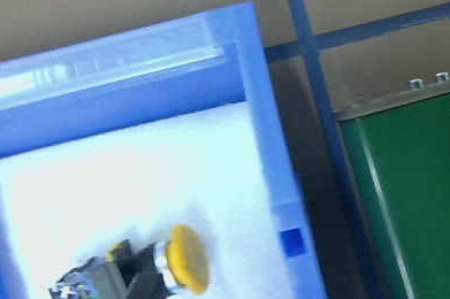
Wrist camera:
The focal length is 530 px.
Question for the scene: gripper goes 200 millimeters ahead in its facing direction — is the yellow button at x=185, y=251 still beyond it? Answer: No
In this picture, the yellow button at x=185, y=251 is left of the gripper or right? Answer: left
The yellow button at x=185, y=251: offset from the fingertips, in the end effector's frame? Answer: Left by 65 millimeters; down by 40 millimeters; forward by 119 millimeters
